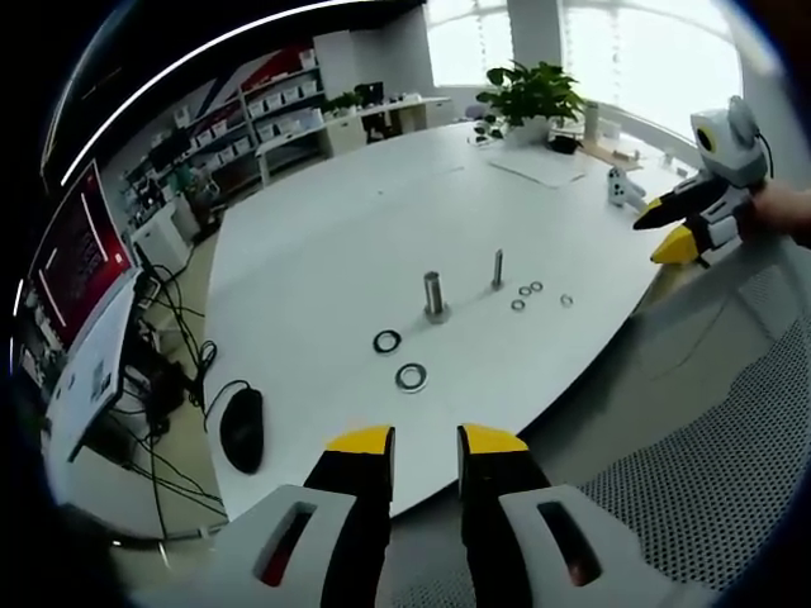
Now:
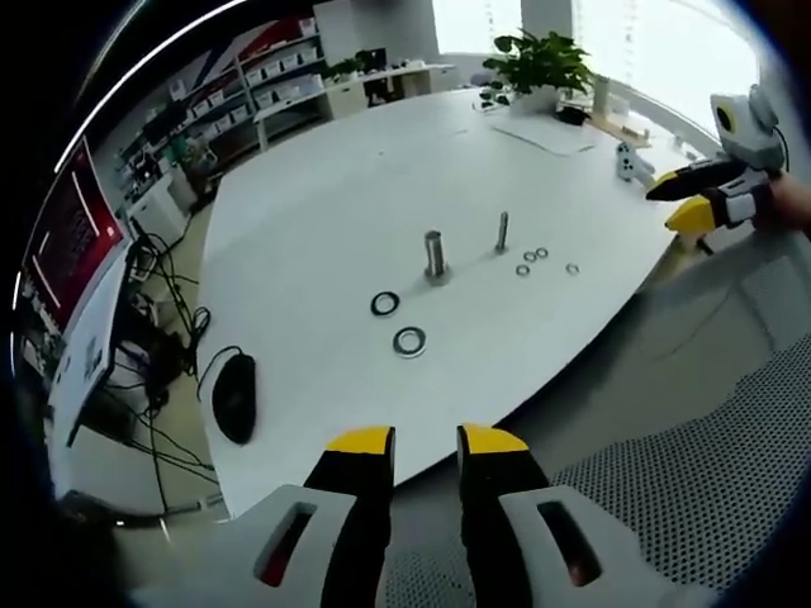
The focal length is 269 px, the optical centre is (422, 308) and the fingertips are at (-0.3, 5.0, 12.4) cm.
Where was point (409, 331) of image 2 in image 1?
[411, 367]
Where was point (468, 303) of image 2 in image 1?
[466, 339]
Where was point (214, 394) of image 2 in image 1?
[222, 425]
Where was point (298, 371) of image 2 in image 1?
[304, 405]
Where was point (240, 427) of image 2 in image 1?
[248, 458]
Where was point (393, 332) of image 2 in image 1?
[395, 368]
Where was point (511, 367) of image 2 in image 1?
[509, 399]
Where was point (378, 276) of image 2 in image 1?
[378, 314]
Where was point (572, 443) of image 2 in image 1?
[572, 469]
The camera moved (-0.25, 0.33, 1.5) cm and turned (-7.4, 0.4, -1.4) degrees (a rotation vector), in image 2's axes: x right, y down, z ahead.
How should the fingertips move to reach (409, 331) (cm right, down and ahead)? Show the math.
Same point in image 1: (411, 367)
Lens distortion: small
Corrected for the turn = (411, 367) rotated by (7.4, -0.4, 1.4) degrees = (408, 331)
Shift in x = 408 − 409 = -1 px, too small to triangulate
Depth by eye ≈ 29.1 cm
Right of the camera = (x − centre x) × depth ÷ focal length = (409 − 422) × 29.1 ÷ 269 = -1.4 cm
Down from the camera = (y − centre y) × depth ÷ focal length = (331 − 308) × 29.1 ÷ 269 = 2.5 cm
From the fingertips = (right, down, depth) − fingertips = (-1.4, 2.5, 29.1) − (-0.3, 5.0, 12.4) = (-1.1, -2.5, 16.7) cm
Would the fingertips close on that exact spot? no
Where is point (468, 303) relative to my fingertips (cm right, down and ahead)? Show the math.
Same point in image 1: (466, 339)
Lens distortion: small
Corrected for the turn = (466, 339) rotated by (7.4, -0.4, 1.4) degrees = (463, 305)
Shift in x = 463 − 468 = -5 px, too small to triangulate
Depth by eye ≈ 30.3 cm
Right of the camera = (x − centre x) × depth ÷ focal length = (468 − 422) × 30.3 ÷ 269 = 5.2 cm
Down from the camera = (y − centre y) × depth ÷ focal length = (303 − 308) × 30.3 ÷ 269 = -0.6 cm
From the fingertips = (right, down, depth) − fingertips = (5.2, -0.6, 30.3) − (-0.3, 5.0, 12.4) = (5.5, -5.6, 17.9) cm
Would the fingertips close on that exact spot? no
